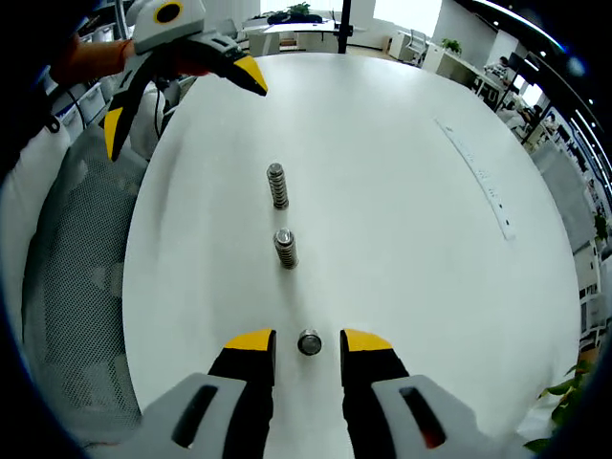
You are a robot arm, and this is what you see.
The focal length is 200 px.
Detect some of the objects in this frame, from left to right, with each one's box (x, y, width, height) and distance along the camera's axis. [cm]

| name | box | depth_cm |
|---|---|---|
| white desk | [123, 54, 456, 405] | 22.2 |
| metal cylinder | [267, 163, 22, 46] | 16.1 |
| metal cylinder | [273, 228, 25, 41] | 13.5 |

